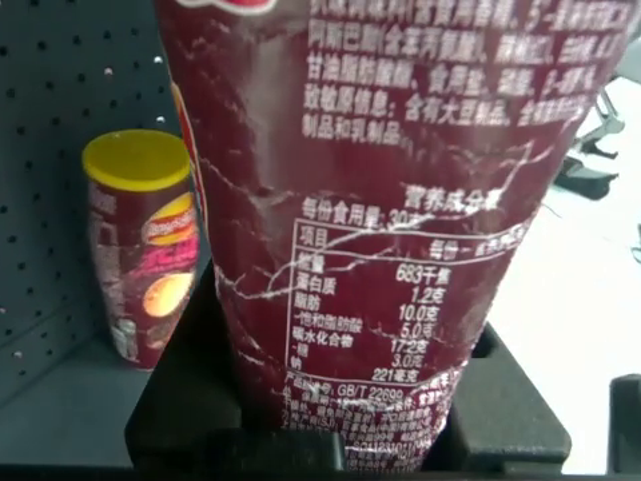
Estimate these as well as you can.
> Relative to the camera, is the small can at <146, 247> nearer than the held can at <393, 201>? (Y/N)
N.
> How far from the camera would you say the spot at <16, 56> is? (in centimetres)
26.2 centimetres.
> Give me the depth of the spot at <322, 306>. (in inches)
2.3 inches.
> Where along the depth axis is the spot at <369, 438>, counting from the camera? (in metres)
0.071 metres.
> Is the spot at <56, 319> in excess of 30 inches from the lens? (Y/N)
N.
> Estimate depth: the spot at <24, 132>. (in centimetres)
28.2 centimetres.
